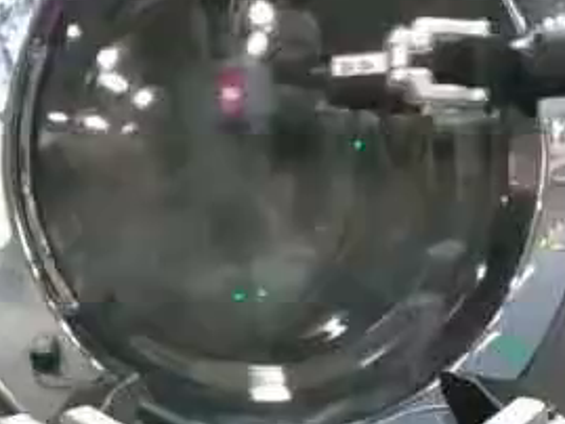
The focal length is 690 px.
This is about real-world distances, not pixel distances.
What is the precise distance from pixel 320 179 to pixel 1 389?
0.982 feet

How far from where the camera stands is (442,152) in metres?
0.587

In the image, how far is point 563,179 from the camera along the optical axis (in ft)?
1.882

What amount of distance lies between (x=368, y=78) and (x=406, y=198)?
0.877 feet

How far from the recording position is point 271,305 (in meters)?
0.589

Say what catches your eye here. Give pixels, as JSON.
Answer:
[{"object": "window", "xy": [297, 200]}]

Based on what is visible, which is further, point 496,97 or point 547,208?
point 547,208

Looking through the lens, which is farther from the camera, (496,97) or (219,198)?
(219,198)

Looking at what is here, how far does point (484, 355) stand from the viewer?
1.861ft

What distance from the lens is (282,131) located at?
0.580m

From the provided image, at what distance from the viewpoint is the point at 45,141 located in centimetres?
53.5

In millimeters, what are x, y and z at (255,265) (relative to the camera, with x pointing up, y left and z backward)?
(-45, 24, -587)

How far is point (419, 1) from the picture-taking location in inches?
22.33

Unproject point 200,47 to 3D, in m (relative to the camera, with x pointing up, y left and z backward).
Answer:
(0.134, 0.067, -0.561)

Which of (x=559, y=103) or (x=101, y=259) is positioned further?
(x=101, y=259)

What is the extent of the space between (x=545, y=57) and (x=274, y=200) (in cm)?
28.6

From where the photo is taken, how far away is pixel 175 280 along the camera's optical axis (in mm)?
572

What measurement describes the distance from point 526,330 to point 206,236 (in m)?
0.276
